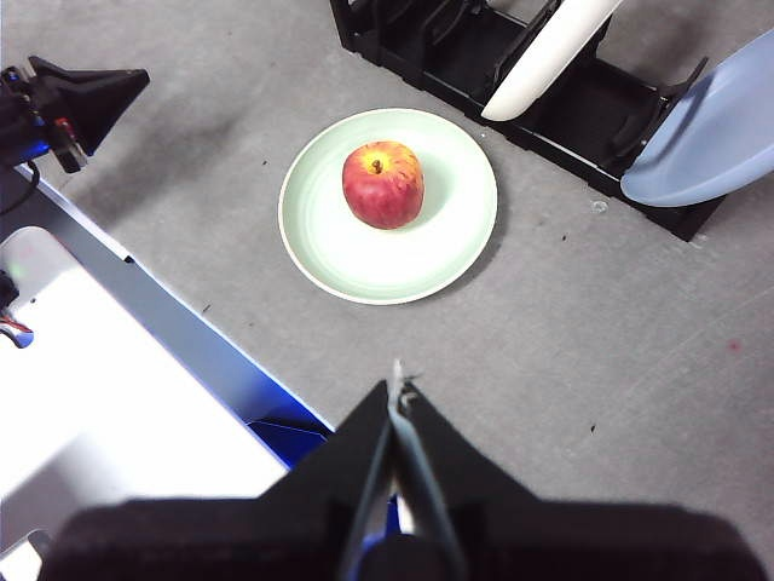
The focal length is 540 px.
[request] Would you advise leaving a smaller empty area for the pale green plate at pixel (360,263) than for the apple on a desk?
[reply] no
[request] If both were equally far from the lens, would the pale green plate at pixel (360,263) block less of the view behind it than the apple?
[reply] no
